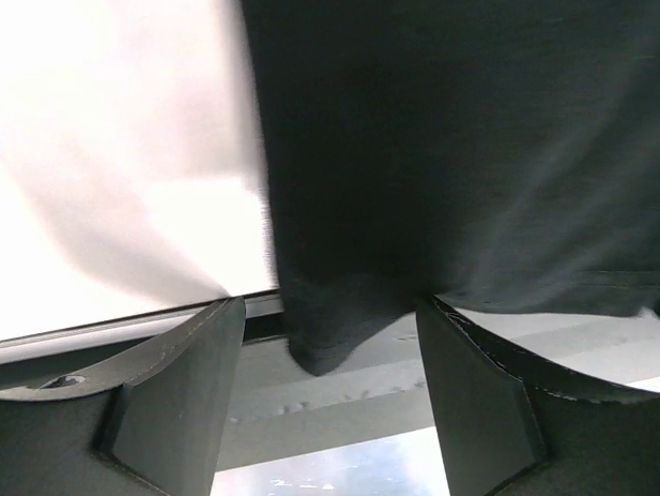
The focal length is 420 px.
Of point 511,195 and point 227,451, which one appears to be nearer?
point 511,195

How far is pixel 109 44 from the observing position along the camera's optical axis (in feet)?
0.264

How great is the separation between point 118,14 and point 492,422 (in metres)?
0.104

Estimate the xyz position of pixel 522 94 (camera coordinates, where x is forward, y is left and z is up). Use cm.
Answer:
(10.3, -4.7, 3.8)

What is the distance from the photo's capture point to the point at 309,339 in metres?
0.164

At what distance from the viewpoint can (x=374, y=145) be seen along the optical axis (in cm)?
11.0

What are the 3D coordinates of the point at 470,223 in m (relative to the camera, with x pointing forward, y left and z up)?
(0.131, -0.044, 0.008)

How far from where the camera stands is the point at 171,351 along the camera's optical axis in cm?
9.2

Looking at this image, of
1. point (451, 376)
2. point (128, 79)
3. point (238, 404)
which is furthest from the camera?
point (238, 404)

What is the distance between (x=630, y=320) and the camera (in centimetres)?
20.2

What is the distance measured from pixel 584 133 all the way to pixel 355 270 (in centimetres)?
7.9

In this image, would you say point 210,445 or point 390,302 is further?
point 390,302

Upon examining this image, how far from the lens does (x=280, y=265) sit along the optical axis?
0.137m

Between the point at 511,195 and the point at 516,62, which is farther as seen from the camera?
the point at 511,195

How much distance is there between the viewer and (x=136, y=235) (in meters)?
0.114

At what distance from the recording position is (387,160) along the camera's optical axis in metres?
0.114

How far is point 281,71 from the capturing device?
0.089 meters

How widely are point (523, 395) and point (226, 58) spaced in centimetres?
8.4

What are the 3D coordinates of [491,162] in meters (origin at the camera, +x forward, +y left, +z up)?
(0.117, -0.045, 0.024)

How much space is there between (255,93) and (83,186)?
0.048 m

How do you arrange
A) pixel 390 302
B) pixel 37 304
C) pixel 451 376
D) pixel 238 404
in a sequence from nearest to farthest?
pixel 451 376 → pixel 37 304 → pixel 390 302 → pixel 238 404

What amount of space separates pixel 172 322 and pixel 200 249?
3.7 cm

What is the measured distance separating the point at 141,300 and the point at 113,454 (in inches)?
3.07
